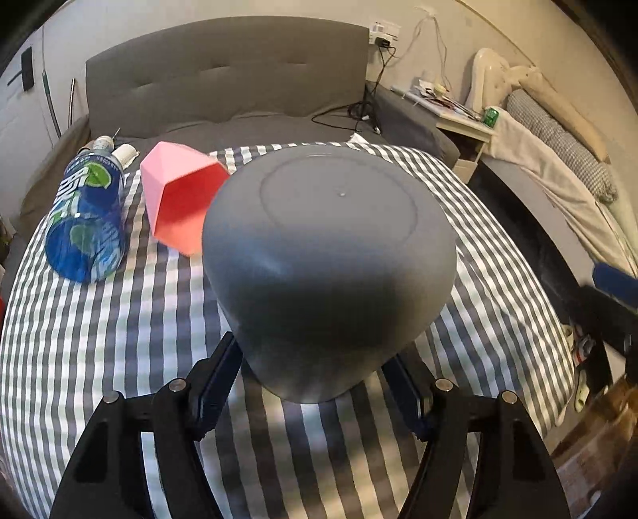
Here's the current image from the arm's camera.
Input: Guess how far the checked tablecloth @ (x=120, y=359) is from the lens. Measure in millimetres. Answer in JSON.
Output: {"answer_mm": 111}
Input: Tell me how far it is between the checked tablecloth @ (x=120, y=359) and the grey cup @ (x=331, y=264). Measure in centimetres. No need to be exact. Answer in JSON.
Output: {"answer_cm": 15}
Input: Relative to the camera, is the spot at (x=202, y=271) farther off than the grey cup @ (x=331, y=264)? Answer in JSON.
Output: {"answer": true}
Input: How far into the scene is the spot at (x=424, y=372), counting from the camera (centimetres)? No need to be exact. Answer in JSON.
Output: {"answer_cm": 8}
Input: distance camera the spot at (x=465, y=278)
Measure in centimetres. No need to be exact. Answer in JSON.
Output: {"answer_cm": 18}
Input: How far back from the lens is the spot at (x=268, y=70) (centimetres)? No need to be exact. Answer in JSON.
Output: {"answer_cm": 67}
